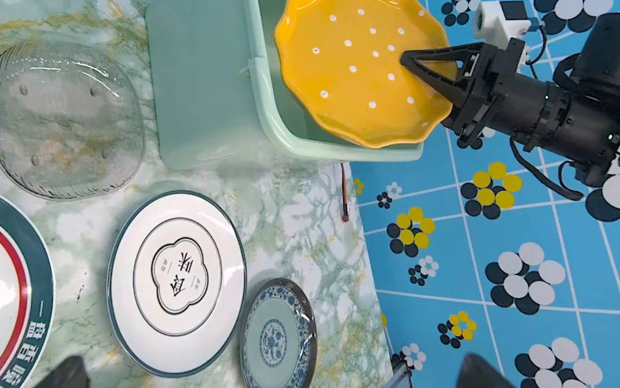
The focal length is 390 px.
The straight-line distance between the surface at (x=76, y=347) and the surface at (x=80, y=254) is 7.7 centimetres.
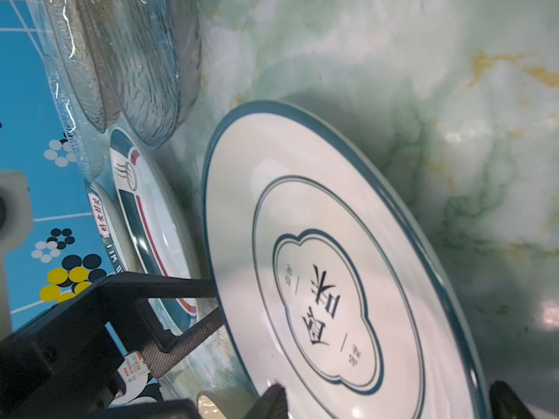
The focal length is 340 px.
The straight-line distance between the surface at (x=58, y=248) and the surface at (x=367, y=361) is 73.8 centimetres.
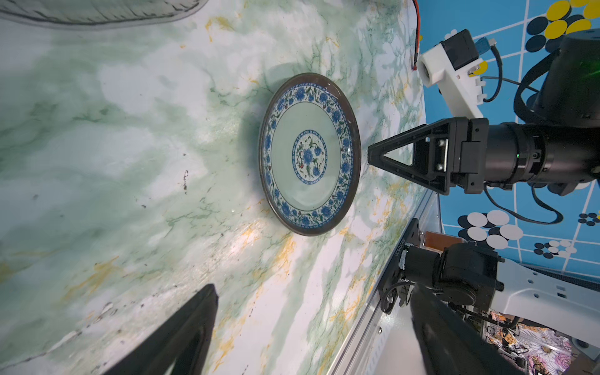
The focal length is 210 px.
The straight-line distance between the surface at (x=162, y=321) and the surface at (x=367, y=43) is 37.3 centimetres.
